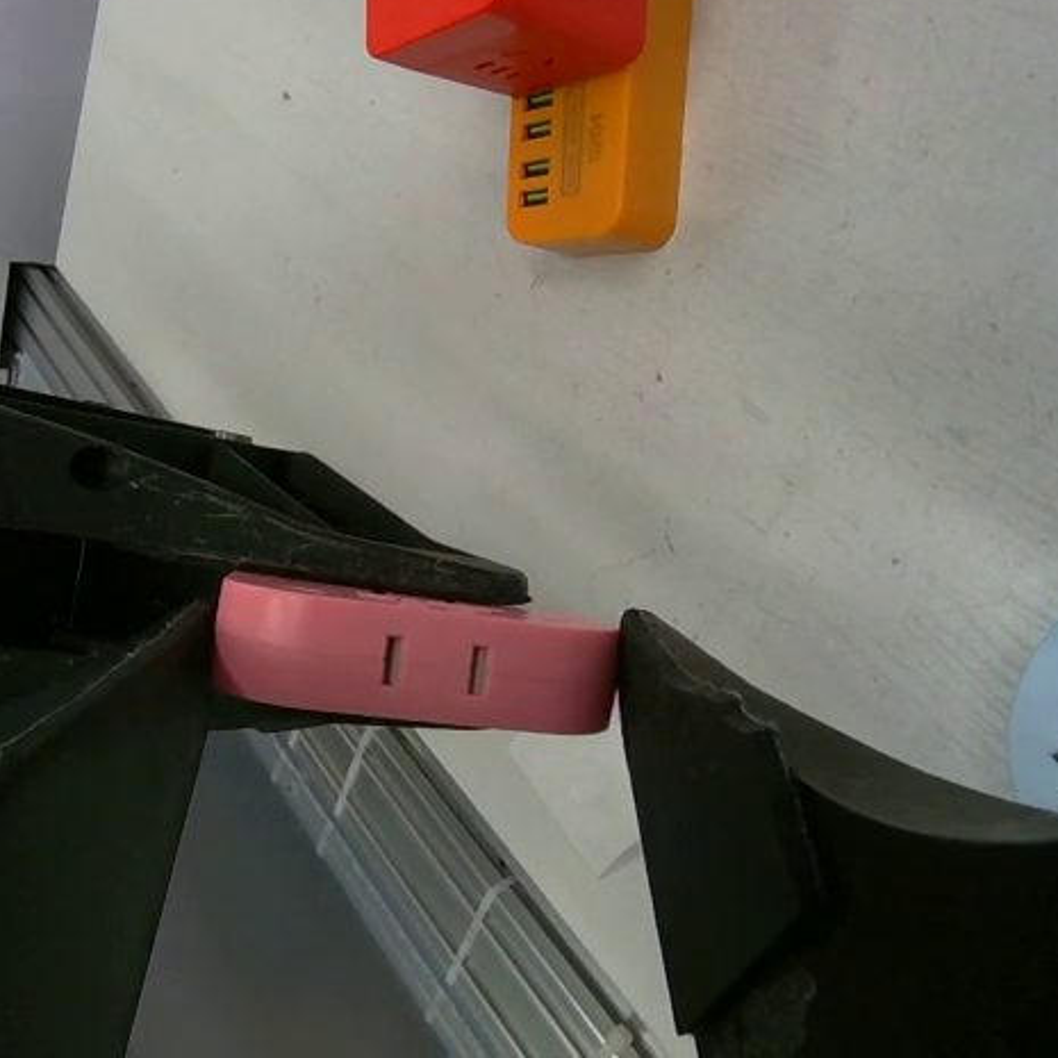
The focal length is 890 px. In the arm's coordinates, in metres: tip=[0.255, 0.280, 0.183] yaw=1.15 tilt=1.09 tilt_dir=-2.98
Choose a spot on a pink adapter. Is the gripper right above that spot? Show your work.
Pink adapter: pixel (301, 647)
Spot straight below the gripper: (841, 563)
Gap right in the picture ≈ 0.003 m
Gap up in the picture ≈ 0.000 m
Picture right, in the arm's axes = (cos(yaw), sin(yaw)) = (cos(1.15), sin(1.15)) = (0.408, 0.913)
Picture up, in the arm's axes = (-sin(yaw), cos(yaw)) = (-0.913, 0.408)
Move = gap right · picture right + gap up · picture up = 0.003 · (0.408, 0.913) + 0.000 · (-0.913, 0.408) = (0.001, 0.003) m
New position = tip + move = (0.255, 0.280) + (0.001, 0.003) = (0.256, 0.283) m
Length of the move = √(0.001² + 0.003²) = 0.003 m
Lined up (within 0.02 m)? 0.003 < 0.02, so yes
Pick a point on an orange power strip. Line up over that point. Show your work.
Orange power strip: pixel (594, 183)
Spot straight below the gripper: (841, 563)
Gap right in the picture ≈ -0.065 m
Gap up in the picture ≈ 0.118 m
Picture right, in the arm's axes = (cos(yaw), sin(yaw)) = (cos(1.15), sin(1.15)) = (0.408, 0.913)
Picture up, in the arm's axes = (-sin(yaw), cos(yaw)) = (-0.913, 0.408)
Move = gap right · picture right + gap up · picture up = -0.065 · (0.408, 0.913) + 0.118 · (-0.913, 0.408) = (-0.134, -0.011) m
New position = tip + move = (0.255, 0.280) + (-0.134, -0.011) = (0.121, 0.269) m
Length of the move = √((-0.134)² + (-0.011)²) = 0.134 m
Already lined up (within 0.02 m)? 0.134 ≥ 0.02, so no
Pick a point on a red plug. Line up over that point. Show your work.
Red plug: pixel (497, 28)
Spot straight below the gripper: (841, 563)
Gap right in the picture ≈ -0.057 m
Gap up in the picture ≈ 0.144 m
Picture right, in the arm's axes = (cos(yaw), sin(yaw)) = (cos(1.15), sin(1.15)) = (0.408, 0.913)
Picture up, in the arm's axes = (-sin(yaw), cos(yaw)) = (-0.913, 0.408)
Move = gap right · picture right + gap up · picture up = -0.057 · (0.408, 0.913) + 0.144 · (-0.913, 0.408) = (-0.155, 0.007) m
New position = tip + move = (0.255, 0.280) + (-0.155, 0.007) = (0.100, 0.287) m
Length of the move = √((-0.155)² + 0.007²) = 0.155 m
Already lined up (within 0.02 m)? 0.155 ≥ 0.02, so no
